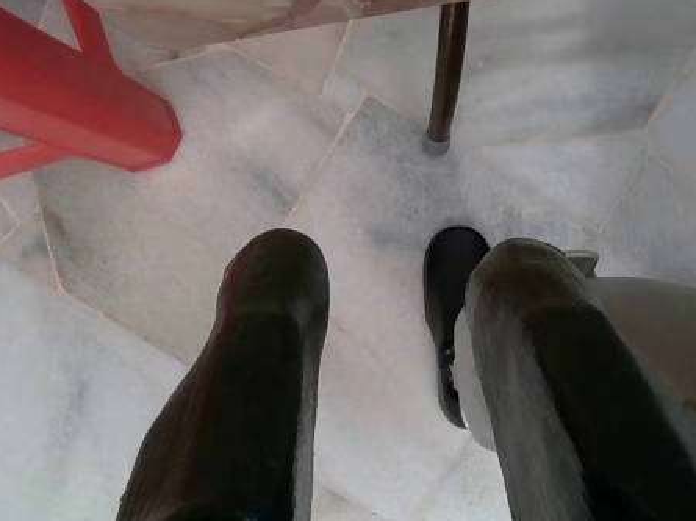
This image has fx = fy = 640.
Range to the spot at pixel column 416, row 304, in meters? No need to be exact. 0.64 m.
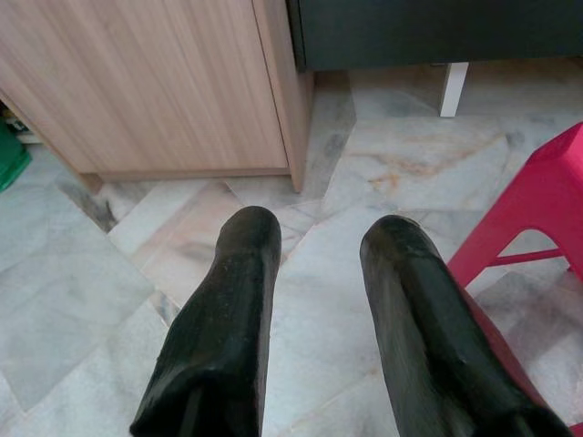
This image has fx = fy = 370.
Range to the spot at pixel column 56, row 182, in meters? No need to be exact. 1.05 m.
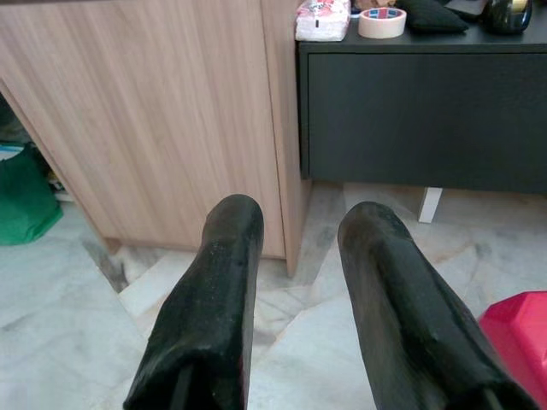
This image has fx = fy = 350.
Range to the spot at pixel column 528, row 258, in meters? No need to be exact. 0.95 m.
